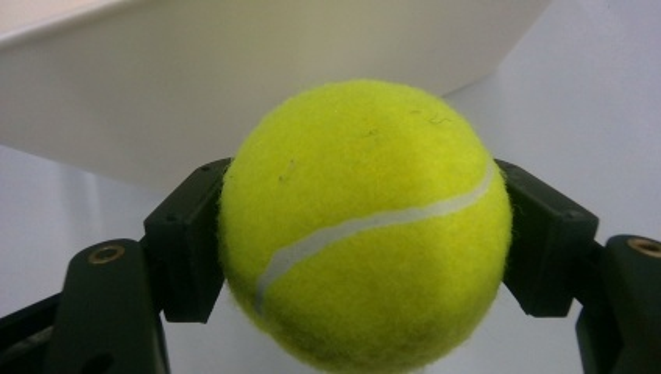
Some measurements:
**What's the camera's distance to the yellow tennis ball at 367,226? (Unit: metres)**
~0.064 metres.

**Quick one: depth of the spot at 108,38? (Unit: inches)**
~3.0 inches.

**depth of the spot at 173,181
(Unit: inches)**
~7.2 inches.

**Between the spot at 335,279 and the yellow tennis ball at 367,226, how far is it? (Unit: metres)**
~0.012 metres.

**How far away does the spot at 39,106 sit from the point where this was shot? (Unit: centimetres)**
~8.9 centimetres.

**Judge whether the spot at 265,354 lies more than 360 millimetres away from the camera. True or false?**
False.

